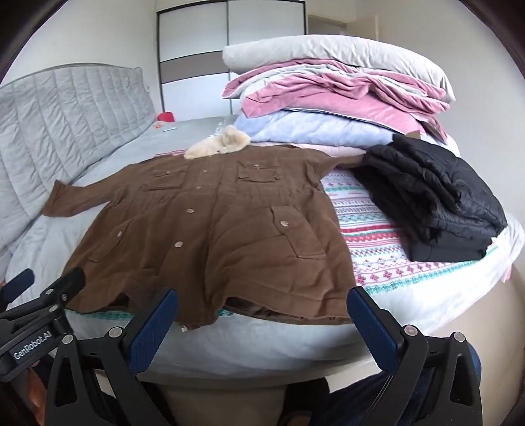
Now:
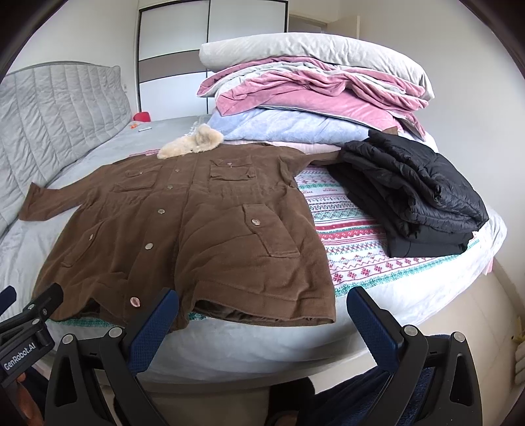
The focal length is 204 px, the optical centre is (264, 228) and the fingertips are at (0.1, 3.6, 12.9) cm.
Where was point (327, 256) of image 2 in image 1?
[352, 258]
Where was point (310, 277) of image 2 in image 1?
[335, 278]
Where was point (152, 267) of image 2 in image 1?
[182, 265]
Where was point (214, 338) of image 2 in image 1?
[240, 335]
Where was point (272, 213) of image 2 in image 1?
[299, 215]
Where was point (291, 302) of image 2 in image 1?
[317, 302]
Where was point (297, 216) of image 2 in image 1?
[324, 218]
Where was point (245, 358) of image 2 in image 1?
[269, 355]
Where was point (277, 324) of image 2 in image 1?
[302, 323]
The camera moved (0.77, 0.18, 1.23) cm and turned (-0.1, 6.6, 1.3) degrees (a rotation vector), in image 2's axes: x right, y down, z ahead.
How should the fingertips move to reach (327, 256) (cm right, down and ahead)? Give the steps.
Same point in image 1: (352, 258)
Lens distortion: small
With the camera's turn undone = (352, 258) rotated by (0.1, -6.6, -1.3) degrees = (326, 255)
Parallax in x = 326 − 327 = -1 px, too small to triangulate
Depth by eye ≈ 33.1 cm
Right of the camera ≈ 10.8 cm
Down from the camera ≈ 4.8 cm
From the fingertips = (right, down, depth) − fingertips = (10.8, 4.8, 33.1) − (0.1, 3.6, 12.9) = (10.7, 1.2, 20.2) cm
Between the fingers? no
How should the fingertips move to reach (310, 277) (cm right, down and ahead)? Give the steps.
Same point in image 1: (335, 278)
Lens distortion: small
With the camera's turn undone = (335, 278) rotated by (0.1, -6.6, -1.3) degrees = (311, 275)
Parallax in y = 275 − 277 = -2 px, too small to triangulate
Depth by eye ≈ 27.0 cm
Right of the camera ≈ 6.4 cm
Down from the camera ≈ 6.7 cm
From the fingertips = (right, down, depth) − fingertips = (6.4, 6.7, 27.0) − (0.1, 3.6, 12.9) = (6.3, 3.1, 14.1) cm
Between the fingers? no
